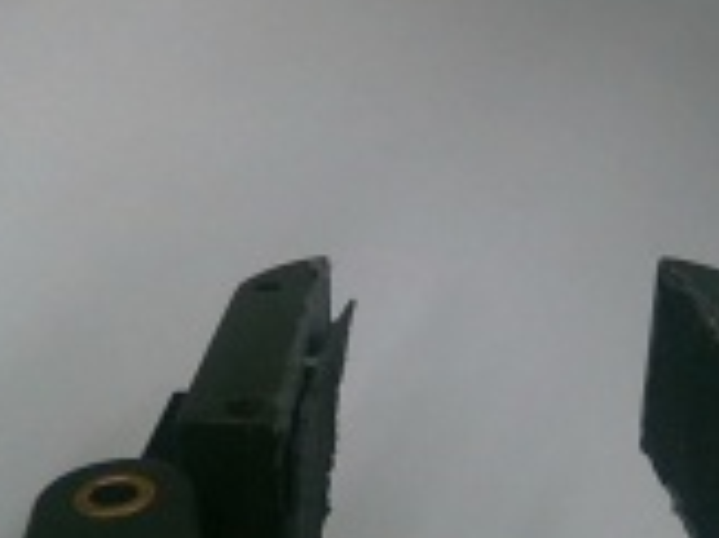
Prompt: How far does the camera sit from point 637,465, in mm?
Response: From the lens, point 637,465 is about 191mm away.

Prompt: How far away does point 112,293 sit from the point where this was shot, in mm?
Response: The camera sees point 112,293 at a depth of 199mm.

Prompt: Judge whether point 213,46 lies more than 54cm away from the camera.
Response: No.

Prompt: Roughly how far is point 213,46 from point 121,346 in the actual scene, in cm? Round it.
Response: The segment joining point 213,46 and point 121,346 has a length of 9cm.

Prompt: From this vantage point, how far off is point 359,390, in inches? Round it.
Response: From where the picture was taken, point 359,390 is about 8in away.

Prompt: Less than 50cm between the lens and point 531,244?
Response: Yes.

